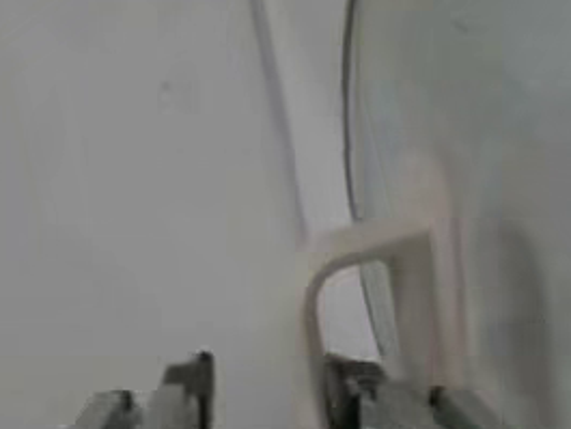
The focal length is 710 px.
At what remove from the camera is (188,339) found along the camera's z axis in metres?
0.496

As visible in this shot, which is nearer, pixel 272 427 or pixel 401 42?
pixel 401 42

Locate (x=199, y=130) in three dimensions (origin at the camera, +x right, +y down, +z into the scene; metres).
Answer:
(-0.058, -0.055, 0.462)

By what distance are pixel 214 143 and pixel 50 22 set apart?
127mm

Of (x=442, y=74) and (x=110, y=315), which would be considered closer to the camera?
(x=442, y=74)

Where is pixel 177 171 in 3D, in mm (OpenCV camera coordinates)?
(-72, -29, 465)

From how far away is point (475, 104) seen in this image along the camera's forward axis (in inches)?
8.67

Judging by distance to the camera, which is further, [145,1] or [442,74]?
[145,1]

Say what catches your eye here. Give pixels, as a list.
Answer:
- cream bar handle (384,270)

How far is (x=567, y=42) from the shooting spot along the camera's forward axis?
172mm

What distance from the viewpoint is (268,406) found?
1.721 ft

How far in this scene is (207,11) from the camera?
446 mm

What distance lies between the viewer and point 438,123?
25.7 cm

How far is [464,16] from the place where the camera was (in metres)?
0.213

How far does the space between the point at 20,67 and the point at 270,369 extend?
27.0 cm

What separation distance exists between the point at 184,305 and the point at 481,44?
328 millimetres

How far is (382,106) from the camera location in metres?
0.286

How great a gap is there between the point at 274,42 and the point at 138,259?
0.169m
